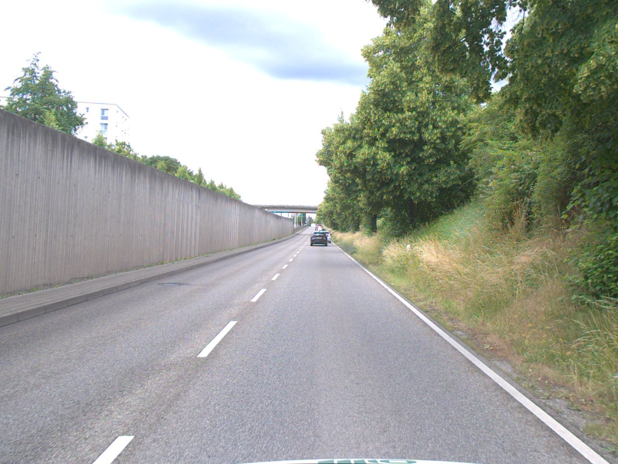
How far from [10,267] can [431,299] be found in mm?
8619

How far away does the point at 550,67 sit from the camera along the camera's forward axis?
7.70 meters

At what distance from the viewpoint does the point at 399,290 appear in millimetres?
16286

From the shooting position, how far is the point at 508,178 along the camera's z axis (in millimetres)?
16726

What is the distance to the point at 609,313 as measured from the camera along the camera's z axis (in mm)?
7588

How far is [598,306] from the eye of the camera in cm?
810

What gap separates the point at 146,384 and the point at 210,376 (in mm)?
693

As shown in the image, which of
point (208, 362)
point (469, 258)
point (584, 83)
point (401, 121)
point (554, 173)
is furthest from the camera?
point (401, 121)

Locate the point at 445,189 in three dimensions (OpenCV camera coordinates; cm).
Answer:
(586, -174, 2659)

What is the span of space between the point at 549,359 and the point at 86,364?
5.38 meters

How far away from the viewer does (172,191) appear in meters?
24.9

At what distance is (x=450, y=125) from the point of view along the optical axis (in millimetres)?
26133

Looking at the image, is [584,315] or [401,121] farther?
[401,121]

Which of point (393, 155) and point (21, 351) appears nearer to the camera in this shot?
point (21, 351)

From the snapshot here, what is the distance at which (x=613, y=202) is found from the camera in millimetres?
8613

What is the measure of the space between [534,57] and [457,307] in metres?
5.75

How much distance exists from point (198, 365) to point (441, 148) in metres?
20.8

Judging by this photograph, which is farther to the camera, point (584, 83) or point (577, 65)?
point (577, 65)

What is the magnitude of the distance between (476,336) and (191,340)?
13.6 feet

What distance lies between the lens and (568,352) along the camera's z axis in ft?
23.8

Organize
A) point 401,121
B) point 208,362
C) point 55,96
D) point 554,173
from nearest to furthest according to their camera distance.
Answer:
point 208,362 < point 554,173 < point 401,121 < point 55,96

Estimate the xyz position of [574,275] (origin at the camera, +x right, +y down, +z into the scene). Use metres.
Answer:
(3.74, 0.59, 8.67)

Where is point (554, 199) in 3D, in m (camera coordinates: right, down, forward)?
(5.10, -0.65, 12.74)
